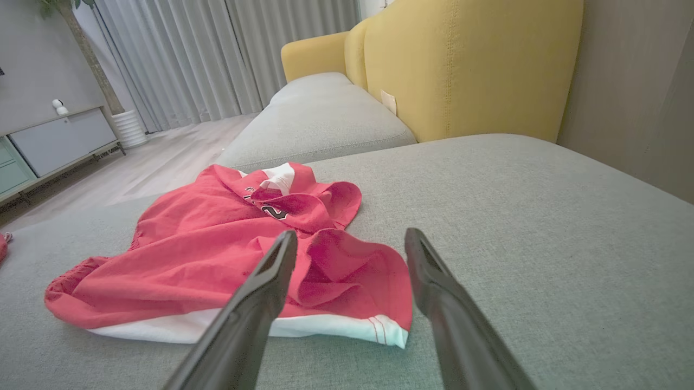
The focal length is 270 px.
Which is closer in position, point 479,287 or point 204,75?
point 479,287

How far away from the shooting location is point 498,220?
252 millimetres

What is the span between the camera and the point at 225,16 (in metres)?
3.02

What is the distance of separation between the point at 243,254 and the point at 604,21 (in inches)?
29.51

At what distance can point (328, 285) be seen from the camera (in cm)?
19.4

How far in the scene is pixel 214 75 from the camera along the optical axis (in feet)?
10.85

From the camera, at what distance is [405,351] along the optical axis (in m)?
0.17

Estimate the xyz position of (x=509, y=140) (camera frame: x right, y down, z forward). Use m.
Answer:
(0.272, -0.128, 0.444)

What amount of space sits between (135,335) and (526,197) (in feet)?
1.23

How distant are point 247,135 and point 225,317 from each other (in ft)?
2.73

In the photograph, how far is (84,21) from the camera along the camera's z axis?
2.65 meters

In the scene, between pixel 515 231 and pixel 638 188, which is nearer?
pixel 515 231

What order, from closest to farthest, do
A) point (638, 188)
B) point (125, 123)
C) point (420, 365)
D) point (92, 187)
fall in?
1. point (420, 365)
2. point (638, 188)
3. point (92, 187)
4. point (125, 123)

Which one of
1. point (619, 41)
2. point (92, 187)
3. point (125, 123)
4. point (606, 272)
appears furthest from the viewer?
point (125, 123)

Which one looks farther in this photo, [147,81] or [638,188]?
[147,81]

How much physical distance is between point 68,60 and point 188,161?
6.383 feet

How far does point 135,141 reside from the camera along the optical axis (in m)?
2.87

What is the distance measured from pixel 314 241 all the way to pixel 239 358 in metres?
0.12

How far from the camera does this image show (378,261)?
20.4cm

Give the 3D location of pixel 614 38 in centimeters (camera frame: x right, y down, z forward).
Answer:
(50.1, -33.6, 46.8)

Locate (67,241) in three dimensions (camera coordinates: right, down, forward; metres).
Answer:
(-0.387, 0.034, 0.353)

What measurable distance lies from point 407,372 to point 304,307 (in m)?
0.07

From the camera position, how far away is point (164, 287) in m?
0.20
